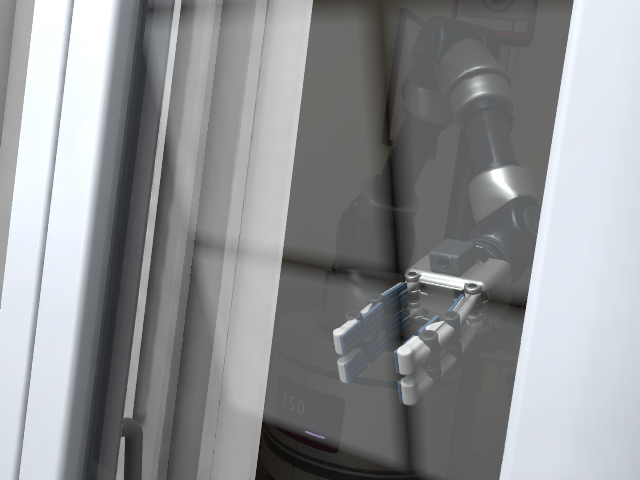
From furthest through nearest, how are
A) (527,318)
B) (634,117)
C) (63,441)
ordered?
(63,441) → (527,318) → (634,117)

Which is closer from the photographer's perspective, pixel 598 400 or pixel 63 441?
pixel 598 400

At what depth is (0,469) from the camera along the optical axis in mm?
472

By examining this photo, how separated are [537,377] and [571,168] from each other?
0.245ft

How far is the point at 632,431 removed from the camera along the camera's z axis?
0.640 ft

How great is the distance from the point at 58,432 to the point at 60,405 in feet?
0.062

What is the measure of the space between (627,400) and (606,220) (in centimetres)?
5.9

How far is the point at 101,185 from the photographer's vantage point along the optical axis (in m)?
0.413

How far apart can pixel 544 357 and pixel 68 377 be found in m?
0.328

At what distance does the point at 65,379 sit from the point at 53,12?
27.1 cm

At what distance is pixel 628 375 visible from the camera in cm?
19.7

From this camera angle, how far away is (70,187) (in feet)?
1.396

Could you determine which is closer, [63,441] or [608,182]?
[608,182]

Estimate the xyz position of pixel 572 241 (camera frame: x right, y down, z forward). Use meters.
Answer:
(0.088, 0.001, 0.210)

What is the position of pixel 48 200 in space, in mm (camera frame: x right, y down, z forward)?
(-202, -29, 450)

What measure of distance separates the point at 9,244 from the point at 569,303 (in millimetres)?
430

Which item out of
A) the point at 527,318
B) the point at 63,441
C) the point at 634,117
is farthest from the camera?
the point at 63,441

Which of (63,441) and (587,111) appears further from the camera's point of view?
(63,441)

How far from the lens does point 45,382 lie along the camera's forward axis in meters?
0.434

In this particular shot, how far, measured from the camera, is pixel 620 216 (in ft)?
0.657

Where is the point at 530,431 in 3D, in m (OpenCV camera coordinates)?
(0.075, 0.068, 0.216)

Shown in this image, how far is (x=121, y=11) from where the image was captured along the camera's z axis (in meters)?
0.407

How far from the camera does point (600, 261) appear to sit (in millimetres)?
204
